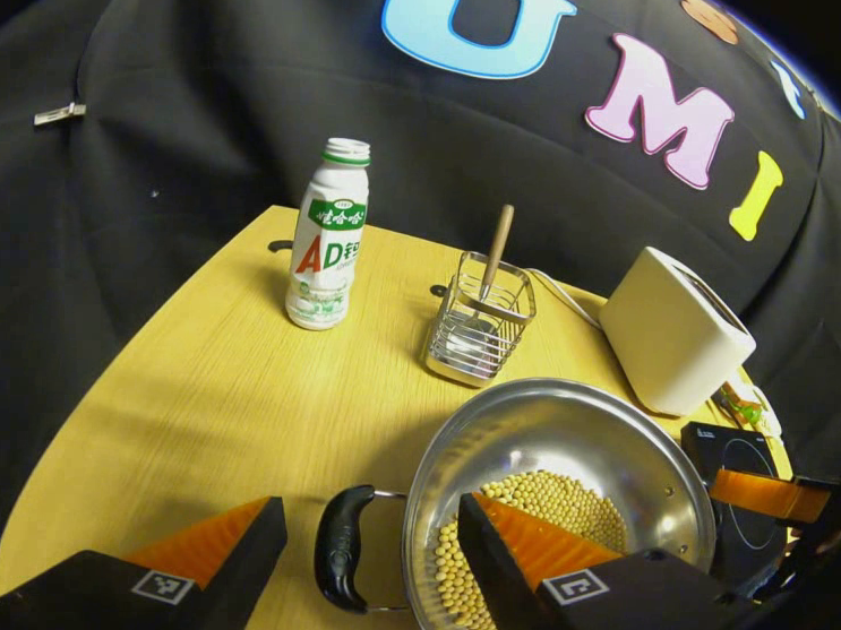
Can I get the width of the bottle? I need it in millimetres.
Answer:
Maybe 54 mm.
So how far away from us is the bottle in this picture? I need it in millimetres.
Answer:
Roughly 276 mm.
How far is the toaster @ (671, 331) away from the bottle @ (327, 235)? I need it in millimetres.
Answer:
Close to 418 mm.
